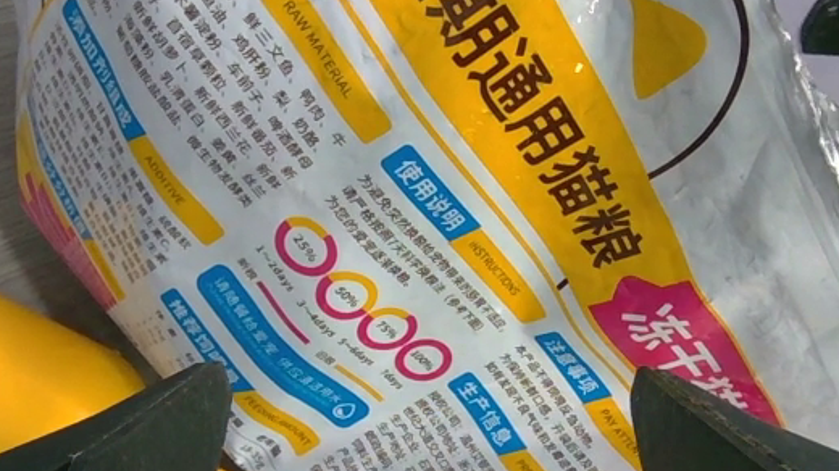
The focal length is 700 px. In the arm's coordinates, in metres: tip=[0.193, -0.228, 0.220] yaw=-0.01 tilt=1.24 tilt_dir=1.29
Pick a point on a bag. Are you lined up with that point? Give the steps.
Bag: pixel (447, 170)
Where the gripper would land if lowered vertically: (247, 417)
Error right in the picture ≈ 0.012 m
Error up in the picture ≈ 0.055 m
Picture right, in the arm's axes = (cos(yaw), sin(yaw)) = (cos(-0.01), sin(-0.01)) = (1.000, -0.010)
Picture up, in the arm's axes = (-sin(yaw), cos(yaw)) = (0.010, 1.000)
Move = error right · picture right + error up · picture up = 0.012 · (1.000, -0.010) + 0.055 · (0.010, 1.000) = (0.013, 0.055) m
Target = tip + move = (0.193, -0.228) + (0.013, 0.055) = (0.206, -0.173) m
Length of the move = √(0.013² + 0.055²) = 0.057 m
Lined up (within 0.02 m)? 0.057 ≥ 0.02, so no
